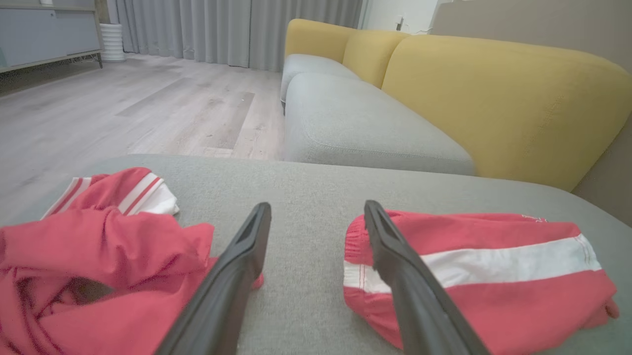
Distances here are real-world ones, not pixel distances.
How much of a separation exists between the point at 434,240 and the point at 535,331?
0.11 metres

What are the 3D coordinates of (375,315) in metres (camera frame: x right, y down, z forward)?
(0.047, 0.101, 0.188)

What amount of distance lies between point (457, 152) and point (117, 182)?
81.8 centimetres

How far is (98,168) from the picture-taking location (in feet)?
1.20

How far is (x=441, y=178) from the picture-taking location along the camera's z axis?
482mm

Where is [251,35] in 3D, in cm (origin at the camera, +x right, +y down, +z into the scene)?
(-87.1, -205.9, 320.6)

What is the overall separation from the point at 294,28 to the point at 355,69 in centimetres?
93.8

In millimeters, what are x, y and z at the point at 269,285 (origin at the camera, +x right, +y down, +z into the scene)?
(-43, 89, 221)

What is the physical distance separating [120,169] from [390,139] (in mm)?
630

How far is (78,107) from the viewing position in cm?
138.4

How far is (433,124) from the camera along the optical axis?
40.26 inches

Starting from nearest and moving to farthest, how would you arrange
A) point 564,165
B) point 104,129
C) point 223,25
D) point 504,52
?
1. point 564,165
2. point 504,52
3. point 104,129
4. point 223,25

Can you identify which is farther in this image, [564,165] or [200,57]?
[200,57]

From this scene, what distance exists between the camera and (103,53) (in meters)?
2.38

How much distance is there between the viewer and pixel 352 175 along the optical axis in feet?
1.42

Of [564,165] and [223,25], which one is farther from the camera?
[223,25]

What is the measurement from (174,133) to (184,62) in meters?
2.35

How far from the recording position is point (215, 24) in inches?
121.09

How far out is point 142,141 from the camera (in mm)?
1168

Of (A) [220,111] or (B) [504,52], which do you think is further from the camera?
(A) [220,111]

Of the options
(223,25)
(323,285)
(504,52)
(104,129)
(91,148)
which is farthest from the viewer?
(223,25)

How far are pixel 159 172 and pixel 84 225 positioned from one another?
213 mm

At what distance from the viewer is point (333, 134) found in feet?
2.22
